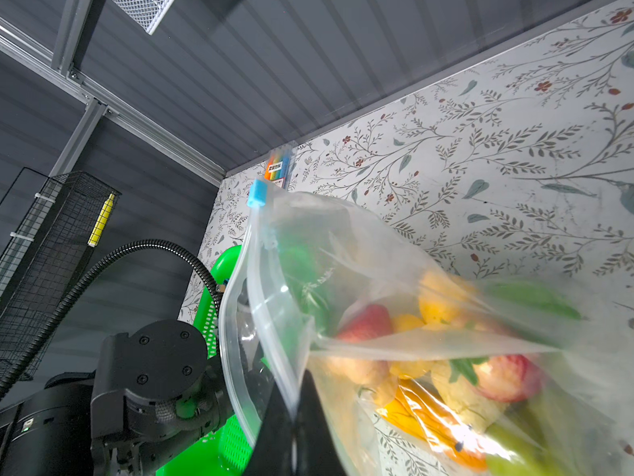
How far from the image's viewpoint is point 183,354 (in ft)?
0.63

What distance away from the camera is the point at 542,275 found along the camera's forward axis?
295 mm

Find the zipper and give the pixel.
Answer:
[257, 267]

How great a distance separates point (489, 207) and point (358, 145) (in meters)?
0.26

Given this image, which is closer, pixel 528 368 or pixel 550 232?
pixel 528 368

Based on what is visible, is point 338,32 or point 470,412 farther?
point 338,32

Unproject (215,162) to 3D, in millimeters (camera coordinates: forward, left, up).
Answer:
(888, 346, 239)

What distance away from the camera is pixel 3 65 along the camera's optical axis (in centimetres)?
53.2

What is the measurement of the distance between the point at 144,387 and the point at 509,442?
0.26 m

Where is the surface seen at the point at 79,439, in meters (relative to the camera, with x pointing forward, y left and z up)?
(0.185, 0.171, -0.135)

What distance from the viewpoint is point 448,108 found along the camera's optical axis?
435 mm

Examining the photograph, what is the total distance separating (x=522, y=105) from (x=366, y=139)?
0.768 feet

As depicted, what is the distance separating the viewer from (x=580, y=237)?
28.8cm

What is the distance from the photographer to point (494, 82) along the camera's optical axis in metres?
0.40

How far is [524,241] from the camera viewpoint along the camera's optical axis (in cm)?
31.5

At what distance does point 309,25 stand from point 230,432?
66.5 cm

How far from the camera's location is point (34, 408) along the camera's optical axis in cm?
18.8

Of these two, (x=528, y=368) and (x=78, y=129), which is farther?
(x=78, y=129)
